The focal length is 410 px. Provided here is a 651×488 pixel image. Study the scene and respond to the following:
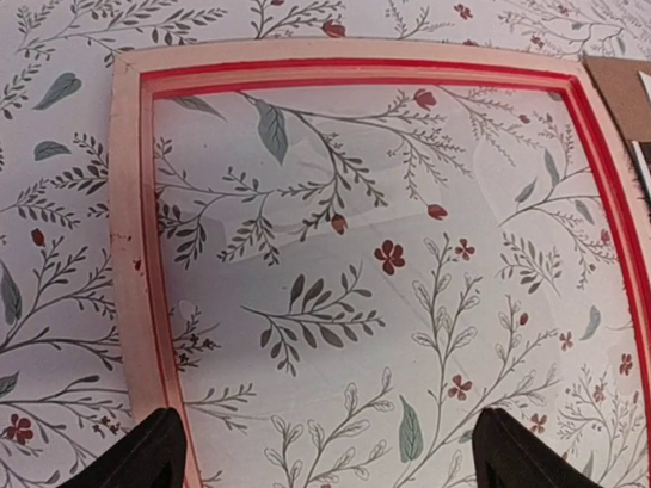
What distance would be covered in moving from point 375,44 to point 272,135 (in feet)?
0.270

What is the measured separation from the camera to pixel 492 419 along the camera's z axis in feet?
0.283

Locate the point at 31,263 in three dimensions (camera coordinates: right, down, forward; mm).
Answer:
(-145, 11, 166)

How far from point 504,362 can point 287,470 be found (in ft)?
0.424

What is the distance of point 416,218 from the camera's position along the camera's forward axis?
21.5 cm

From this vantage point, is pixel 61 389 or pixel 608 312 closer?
pixel 61 389

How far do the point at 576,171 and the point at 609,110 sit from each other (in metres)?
0.095

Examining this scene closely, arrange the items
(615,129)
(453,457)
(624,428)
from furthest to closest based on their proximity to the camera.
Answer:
(615,129), (624,428), (453,457)

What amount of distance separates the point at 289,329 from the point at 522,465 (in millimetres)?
132

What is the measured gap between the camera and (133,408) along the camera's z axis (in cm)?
14.6

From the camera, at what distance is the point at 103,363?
164 millimetres

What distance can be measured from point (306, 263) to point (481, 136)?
0.141 m

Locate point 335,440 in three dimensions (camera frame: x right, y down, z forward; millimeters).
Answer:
(4, 94, 178)

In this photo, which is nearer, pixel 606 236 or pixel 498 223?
pixel 498 223

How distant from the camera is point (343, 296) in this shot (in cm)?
19.7

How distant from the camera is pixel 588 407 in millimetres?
212

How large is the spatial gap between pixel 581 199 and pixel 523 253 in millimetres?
75

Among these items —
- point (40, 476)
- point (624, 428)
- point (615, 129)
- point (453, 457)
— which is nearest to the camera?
point (40, 476)

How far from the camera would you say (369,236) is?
207 millimetres

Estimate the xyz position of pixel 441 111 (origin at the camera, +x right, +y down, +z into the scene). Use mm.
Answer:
(72, -82, 238)

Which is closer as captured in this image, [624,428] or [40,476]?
[40,476]

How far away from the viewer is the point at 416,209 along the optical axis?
0.217m

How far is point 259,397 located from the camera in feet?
0.578
